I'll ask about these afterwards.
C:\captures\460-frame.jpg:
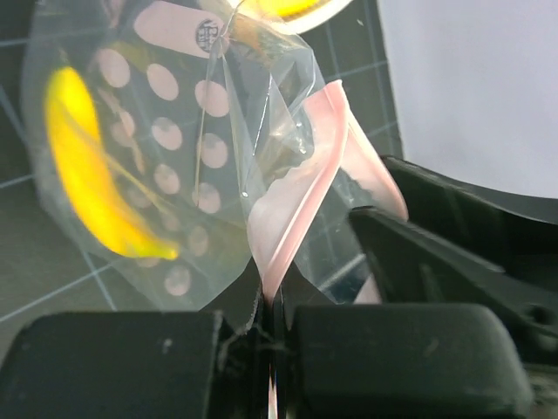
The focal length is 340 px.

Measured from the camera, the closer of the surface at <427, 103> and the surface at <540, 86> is the surface at <540, 86>.
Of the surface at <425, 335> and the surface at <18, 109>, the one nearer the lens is the surface at <425, 335>.
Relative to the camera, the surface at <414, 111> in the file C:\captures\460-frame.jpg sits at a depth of 662 millimeters.
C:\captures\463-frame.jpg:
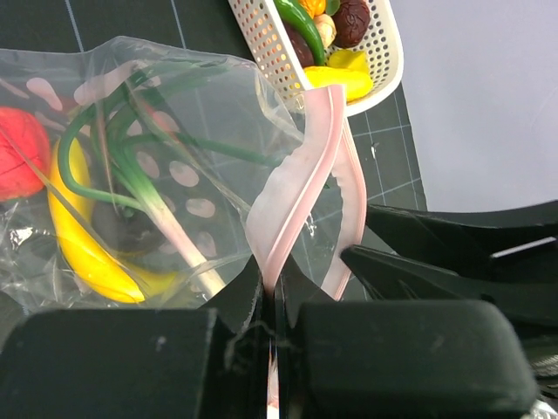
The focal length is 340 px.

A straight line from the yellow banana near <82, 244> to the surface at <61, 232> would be 19 millimeters long.
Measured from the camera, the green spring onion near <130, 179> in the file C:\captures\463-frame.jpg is 299 millimeters away.
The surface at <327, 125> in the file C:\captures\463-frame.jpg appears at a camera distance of 135 millimeters.
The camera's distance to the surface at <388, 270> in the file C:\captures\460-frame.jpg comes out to 159 millimeters.
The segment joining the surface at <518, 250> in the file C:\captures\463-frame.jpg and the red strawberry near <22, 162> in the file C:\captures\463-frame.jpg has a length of 360 millimeters.
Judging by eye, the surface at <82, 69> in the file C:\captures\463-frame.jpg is 317 millimeters from the camera.
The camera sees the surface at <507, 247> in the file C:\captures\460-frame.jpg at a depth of 167 millimeters.
